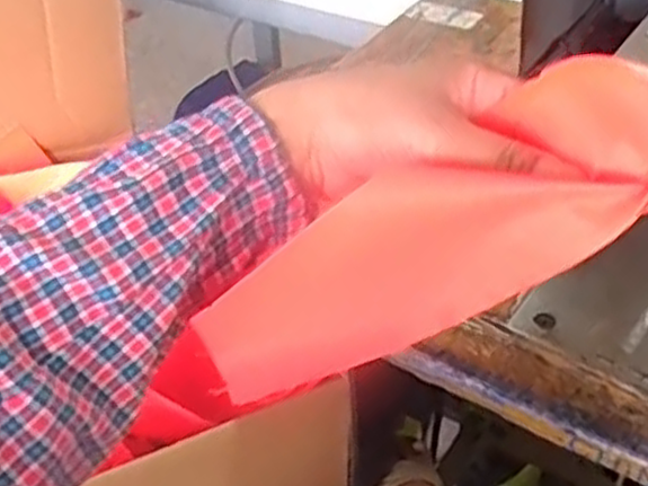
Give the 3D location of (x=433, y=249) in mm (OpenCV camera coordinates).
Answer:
(44, 3, 327)

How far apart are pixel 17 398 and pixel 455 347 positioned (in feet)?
0.711

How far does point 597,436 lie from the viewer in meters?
0.372

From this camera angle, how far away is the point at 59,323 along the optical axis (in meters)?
0.303

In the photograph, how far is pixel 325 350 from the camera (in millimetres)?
335

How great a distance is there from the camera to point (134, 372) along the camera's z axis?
0.320 meters

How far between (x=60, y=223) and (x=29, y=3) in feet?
1.456

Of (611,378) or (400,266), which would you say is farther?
(611,378)

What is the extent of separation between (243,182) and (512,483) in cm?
91.8

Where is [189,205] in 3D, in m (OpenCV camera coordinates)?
(-0.054, -0.015, 0.327)

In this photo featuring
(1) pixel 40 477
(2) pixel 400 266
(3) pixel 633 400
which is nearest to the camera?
(1) pixel 40 477

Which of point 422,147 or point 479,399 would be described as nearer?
point 422,147

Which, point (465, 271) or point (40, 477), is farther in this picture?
point (465, 271)

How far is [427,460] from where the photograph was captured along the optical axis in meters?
0.983

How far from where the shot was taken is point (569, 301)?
1.404 ft

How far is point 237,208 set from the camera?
339mm

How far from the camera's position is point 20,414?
287 millimetres

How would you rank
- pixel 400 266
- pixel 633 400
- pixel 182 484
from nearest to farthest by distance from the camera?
pixel 400 266 → pixel 633 400 → pixel 182 484

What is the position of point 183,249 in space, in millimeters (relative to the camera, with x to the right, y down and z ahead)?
(-55, 3, 320)

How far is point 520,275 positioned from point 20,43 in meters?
0.537

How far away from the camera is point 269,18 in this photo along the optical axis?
904mm

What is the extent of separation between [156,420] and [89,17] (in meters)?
0.380
